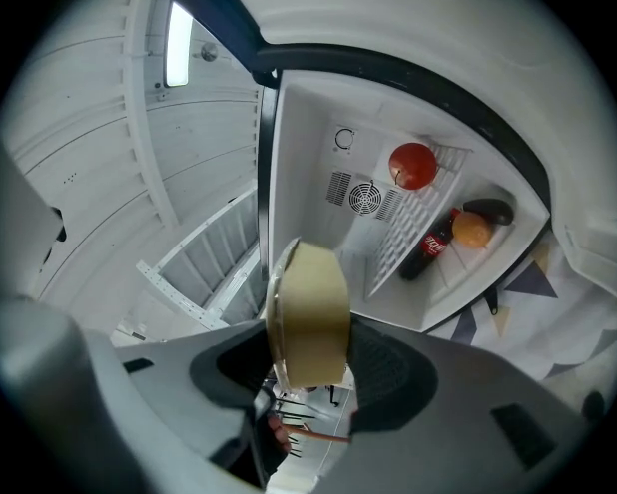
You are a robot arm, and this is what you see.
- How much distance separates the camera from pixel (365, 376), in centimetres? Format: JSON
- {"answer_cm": 6.4}
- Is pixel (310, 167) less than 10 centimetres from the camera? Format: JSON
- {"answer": false}
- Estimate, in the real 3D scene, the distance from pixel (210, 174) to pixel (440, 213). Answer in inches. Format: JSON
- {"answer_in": 92.3}
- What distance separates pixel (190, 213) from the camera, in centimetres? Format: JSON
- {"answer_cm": 162.4}
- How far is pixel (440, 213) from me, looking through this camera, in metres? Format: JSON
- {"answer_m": 0.288}
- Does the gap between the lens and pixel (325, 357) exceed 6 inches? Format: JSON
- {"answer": false}
